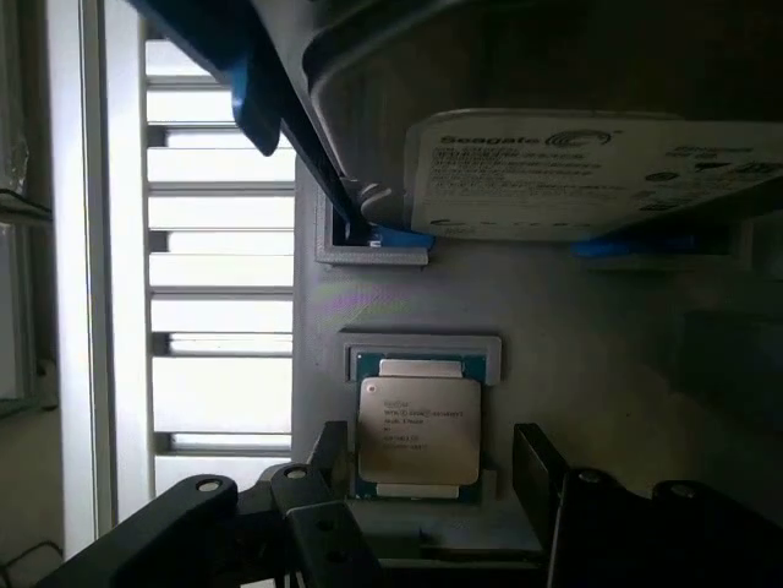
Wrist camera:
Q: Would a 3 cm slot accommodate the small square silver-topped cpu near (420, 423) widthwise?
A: No
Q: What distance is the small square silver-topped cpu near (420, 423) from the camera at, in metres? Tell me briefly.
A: The depth of the small square silver-topped cpu near (420, 423) is 0.166 m.
